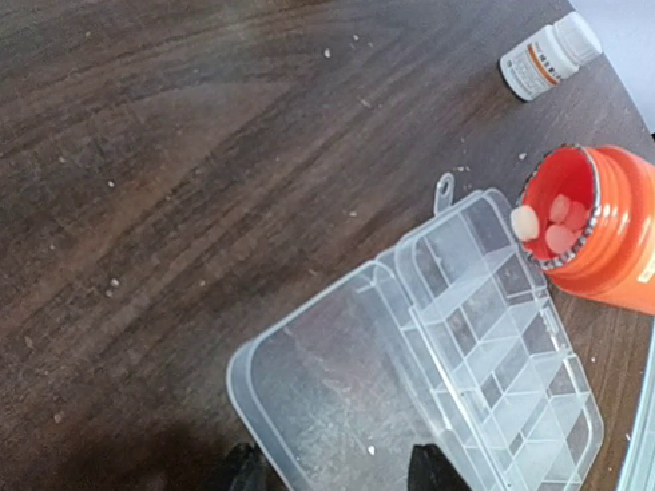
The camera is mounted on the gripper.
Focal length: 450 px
When handing tools across in bottom-to-top image order, which of the small white bottle @ column 559, row 48 or the pill @ column 524, row 220 passes over last? Return JSON.
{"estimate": "the small white bottle"}
Which would a tape measure from the camera show a bigger reading for, the pill @ column 524, row 220 or the small white bottle @ column 559, row 48? Return JSON.
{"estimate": "the small white bottle"}
First claim: the pill @ column 524, row 220 is not nearer the camera than the small white bottle @ column 559, row 48. Second claim: the small white bottle @ column 559, row 48 is not nearer the camera than the pill @ column 524, row 220. Which is mistaken, the second claim or the first claim? Return JSON.
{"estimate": "the first claim"}
Should the camera swing left or right to carry the small white bottle @ column 559, row 48 away from the centre of the view? Return JSON.
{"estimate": "left"}
